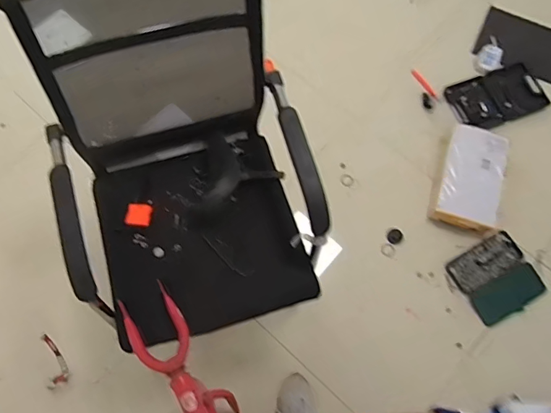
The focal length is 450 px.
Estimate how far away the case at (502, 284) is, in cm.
149.2
